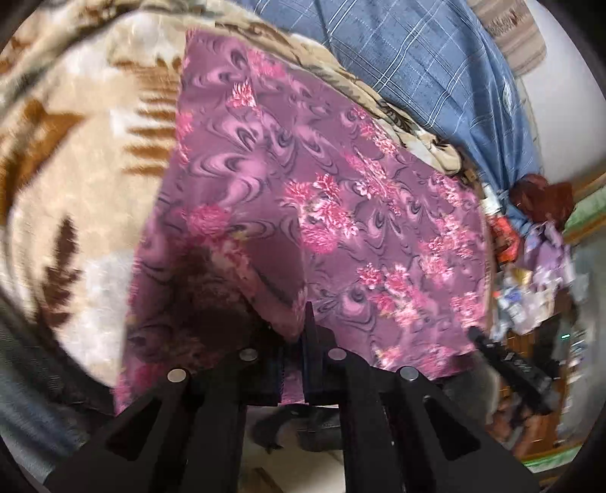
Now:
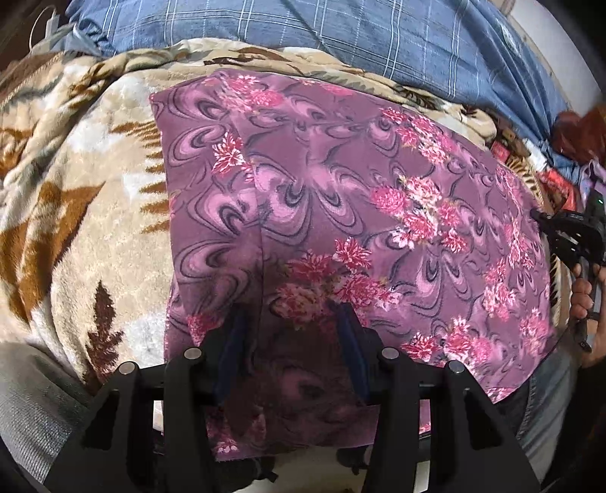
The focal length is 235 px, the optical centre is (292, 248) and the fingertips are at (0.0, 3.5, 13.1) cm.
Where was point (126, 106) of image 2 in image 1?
[132, 44]
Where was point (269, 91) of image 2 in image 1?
[275, 67]
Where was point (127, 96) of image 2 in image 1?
[136, 34]
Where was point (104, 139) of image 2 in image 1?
[102, 70]
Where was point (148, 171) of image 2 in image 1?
[138, 113]
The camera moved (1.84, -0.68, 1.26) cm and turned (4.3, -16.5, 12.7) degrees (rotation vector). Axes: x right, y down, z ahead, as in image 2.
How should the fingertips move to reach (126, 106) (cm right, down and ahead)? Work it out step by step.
In image 1: (132, 44)
Lens distortion: too large to triangulate
Depth by eye ≈ 16.0 cm
Right of the camera ≈ -16.8 cm
Down from the camera ≈ -14.4 cm
Offset = (right, down, depth) - fingertips = (-16.8, -14.4, 16.0) - (0.0, 3.5, 13.1) = (-16.8, -17.9, 2.9) cm
Between the fingers? no
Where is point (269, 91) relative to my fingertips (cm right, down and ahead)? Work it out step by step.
In image 1: (275, 67)
Lens distortion: too large to triangulate
Depth by eye ≈ 14.3 cm
Right of the camera ≈ -1.6 cm
Down from the camera ≈ -11.4 cm
Offset = (right, down, depth) - fingertips = (-1.6, -11.4, 14.3) - (0.0, 3.5, 13.1) = (-1.6, -14.9, 1.2) cm
Between the fingers? no
